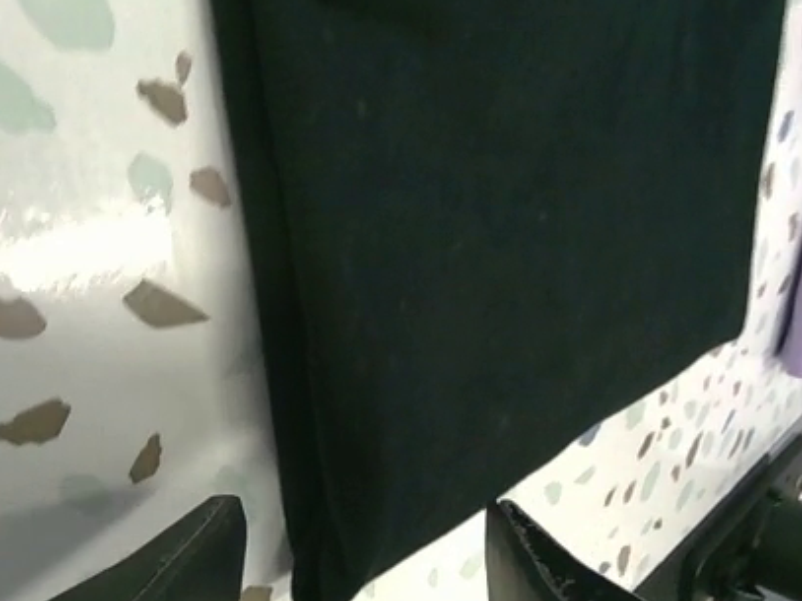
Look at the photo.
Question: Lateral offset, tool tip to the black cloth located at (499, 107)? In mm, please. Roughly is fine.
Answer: Around 32 millimeters to the right.

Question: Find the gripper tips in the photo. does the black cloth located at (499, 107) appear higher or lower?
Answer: In the photo, the black cloth located at (499, 107) appears higher than the gripper tips.

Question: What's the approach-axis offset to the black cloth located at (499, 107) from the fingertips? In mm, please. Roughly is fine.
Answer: 95 millimeters along the approach axis.

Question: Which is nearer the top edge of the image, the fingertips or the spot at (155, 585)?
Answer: The fingertips are closer to the top edge than the spot at (155, 585).

